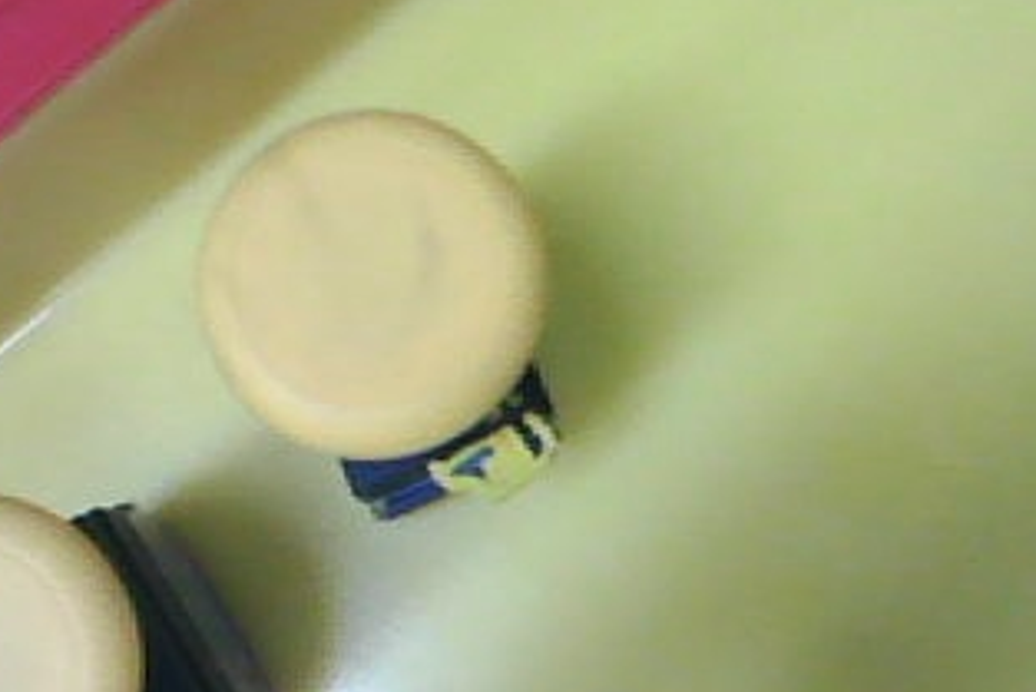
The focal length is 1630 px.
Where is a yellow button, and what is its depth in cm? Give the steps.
Location: (375, 266)
Opposite edges: (220, 360), (528, 206)
Size in pixels = √((528 - 220)² + (360 - 206)²) = 344 px
Real size ≈ 3.8 cm
Depth = focal length · real size / size in pixels = 1630 · 3.8 / 344 = 18.0 cm
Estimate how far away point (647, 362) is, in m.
0.25
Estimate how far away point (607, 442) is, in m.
0.25
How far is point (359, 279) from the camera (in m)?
0.18
